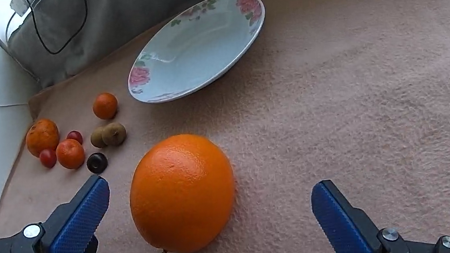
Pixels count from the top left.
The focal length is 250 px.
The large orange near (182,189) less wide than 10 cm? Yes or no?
yes
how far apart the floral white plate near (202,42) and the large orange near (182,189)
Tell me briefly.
Close to 21.8 cm.
